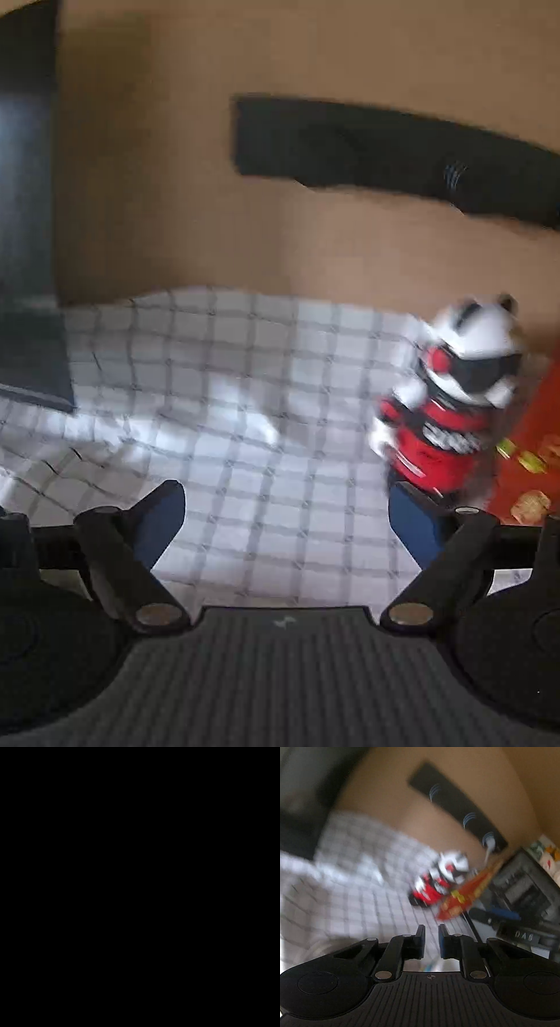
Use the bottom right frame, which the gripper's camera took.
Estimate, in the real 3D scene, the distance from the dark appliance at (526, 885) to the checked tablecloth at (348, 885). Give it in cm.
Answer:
approximately 60.7 centimeters
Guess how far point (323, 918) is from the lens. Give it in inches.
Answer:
approximately 12.1 inches
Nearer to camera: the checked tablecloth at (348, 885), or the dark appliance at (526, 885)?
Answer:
the checked tablecloth
